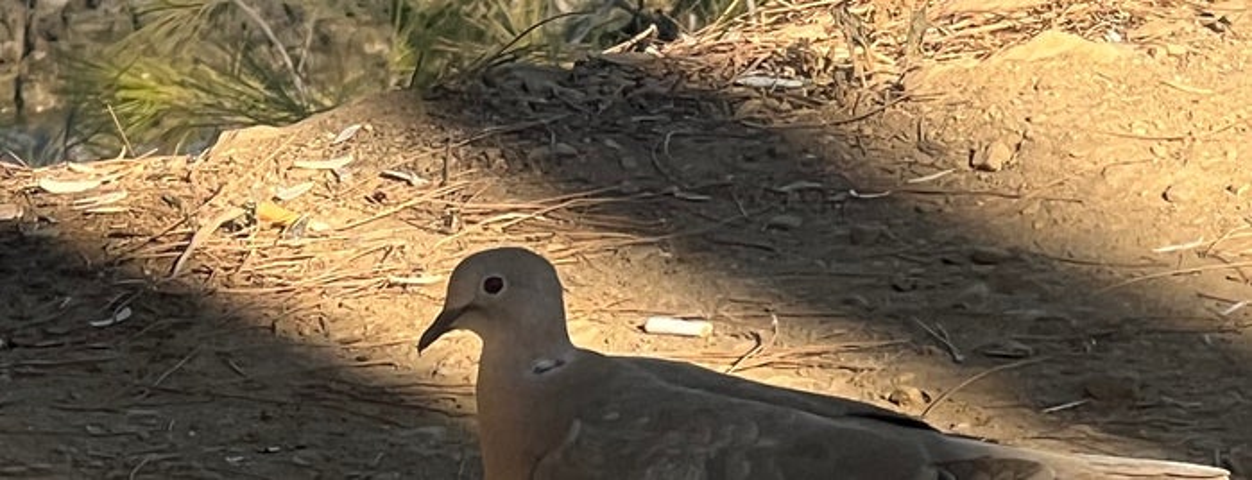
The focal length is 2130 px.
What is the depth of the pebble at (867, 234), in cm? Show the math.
Edges: (848, 234), (886, 235)
Actual size ≈ 7.3 cm
Size in pixels = √((886 - 848)² + (235 - 234)²) = 38 px
Distance from the camera = focal length × actual size / size in pixels = 2130 × 7.3 / 38 = 409.2 cm
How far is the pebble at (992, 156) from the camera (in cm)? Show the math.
Edges: (970, 156), (1013, 156)
Actual size ≈ 8.6 cm
Size in pixels = 1013 - 970 = 43 px
Distance from the camera = focal length × actual size / size in pixels = 2130 × 8.6 / 43 = 426.0 cm
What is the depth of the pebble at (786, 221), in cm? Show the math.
Edges: (765, 222), (802, 221)
Actual size ≈ 7.2 cm
Size in pixels = √((802 - 765)² + (222 - 221)²) = 37 px
Distance from the camera = focal length × actual size / size in pixels = 2130 × 7.2 / 37 = 414.5 cm
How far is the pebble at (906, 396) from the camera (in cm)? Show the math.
Edges: (887, 394), (931, 400)
Actual size ≈ 7.1 cm
Size in pixels = √((931 - 887)² + (400 - 394)²) = 44 px
Distance from the camera = focal length × actual size / size in pixels = 2130 × 7.1 / 44 = 343.7 cm
